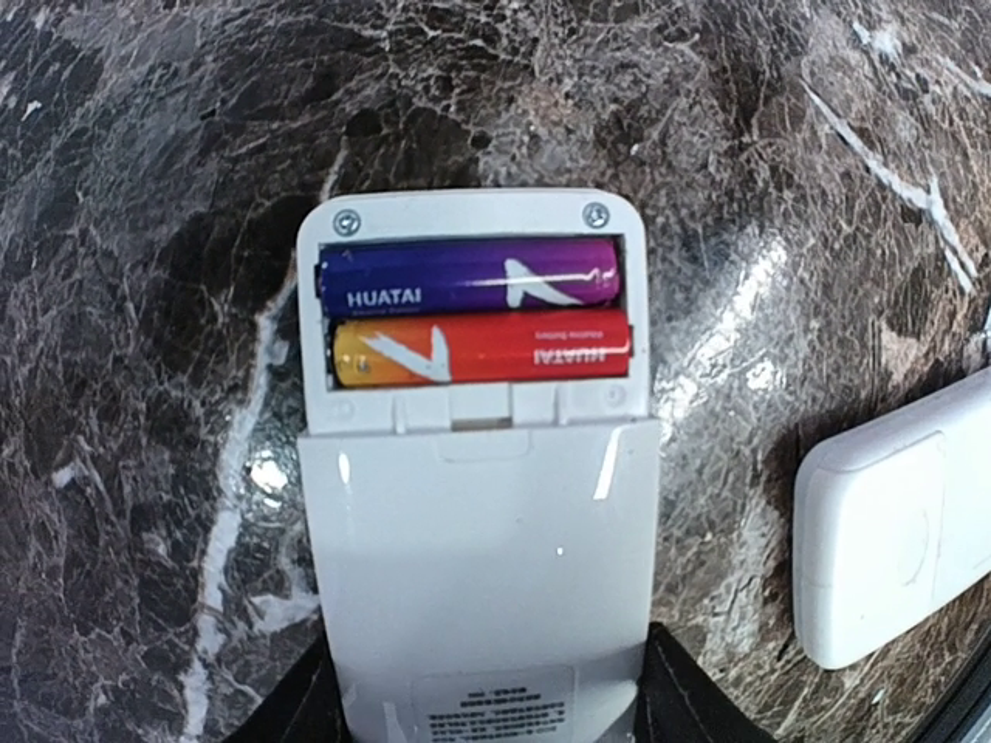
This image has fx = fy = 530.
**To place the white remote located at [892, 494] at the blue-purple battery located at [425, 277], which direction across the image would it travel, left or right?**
left

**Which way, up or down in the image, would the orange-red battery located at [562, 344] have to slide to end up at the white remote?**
down

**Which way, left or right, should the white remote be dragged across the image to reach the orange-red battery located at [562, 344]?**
left

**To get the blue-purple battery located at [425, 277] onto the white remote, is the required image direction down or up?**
down

